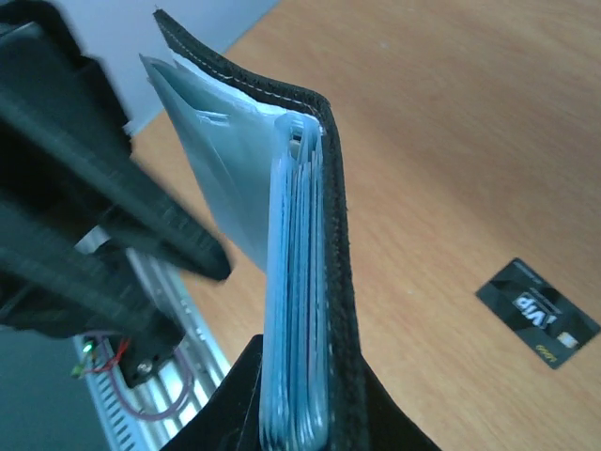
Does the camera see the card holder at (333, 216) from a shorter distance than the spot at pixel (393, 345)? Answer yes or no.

yes

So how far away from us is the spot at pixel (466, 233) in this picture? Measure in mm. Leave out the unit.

365

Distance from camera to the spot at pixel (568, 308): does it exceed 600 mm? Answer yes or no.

no

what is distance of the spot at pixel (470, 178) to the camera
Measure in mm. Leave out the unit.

381

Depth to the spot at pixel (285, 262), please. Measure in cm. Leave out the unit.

7.2

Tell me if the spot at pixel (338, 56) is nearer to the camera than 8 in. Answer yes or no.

no

